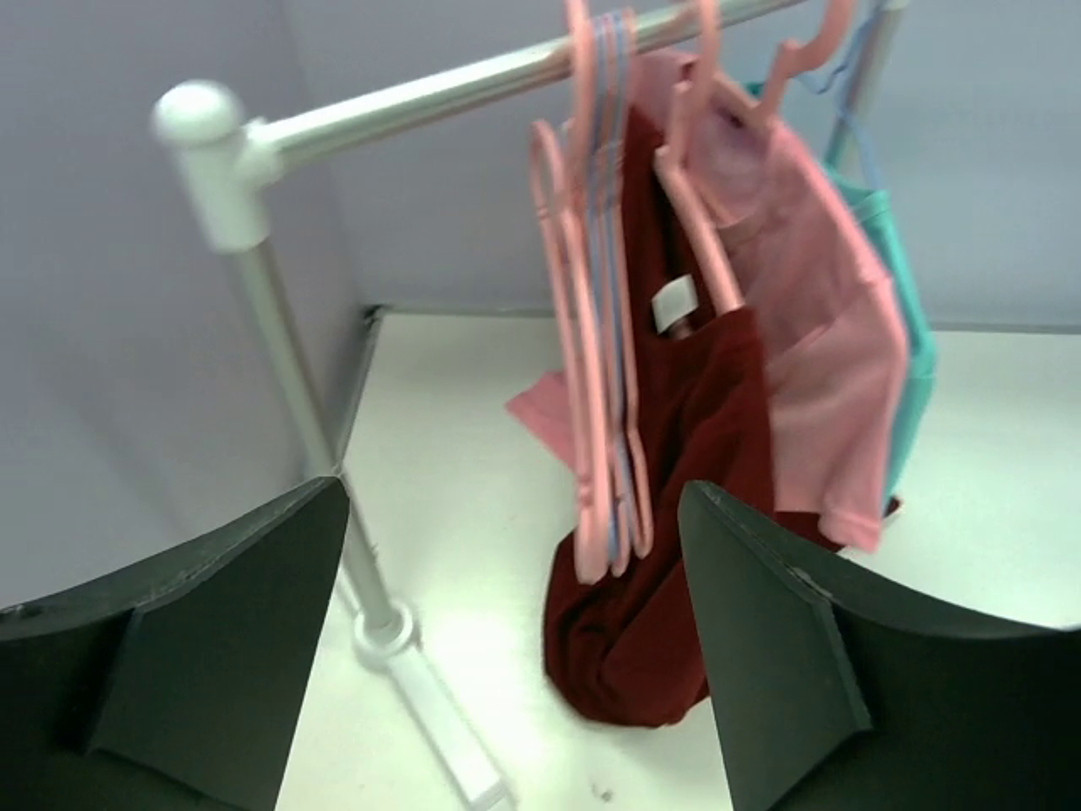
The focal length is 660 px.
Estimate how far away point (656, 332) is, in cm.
43.5
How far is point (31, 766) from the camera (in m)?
0.06
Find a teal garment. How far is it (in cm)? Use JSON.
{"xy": [869, 203], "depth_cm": 47.1}
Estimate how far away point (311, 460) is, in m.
0.38
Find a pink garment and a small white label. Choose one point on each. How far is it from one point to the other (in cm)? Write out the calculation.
Pink garment: at (813, 277), depth ≈ 46.8 cm
Small white label: at (678, 299), depth ≈ 42.7 cm
Difference across the image ≈ 10.8 cm
Depth difference = 46.8 − 42.7 = 4.1 cm
Straight-line distance = √(difference across the image² + depth difference²) = √(10.8² + 4.1²) = 11.6 cm
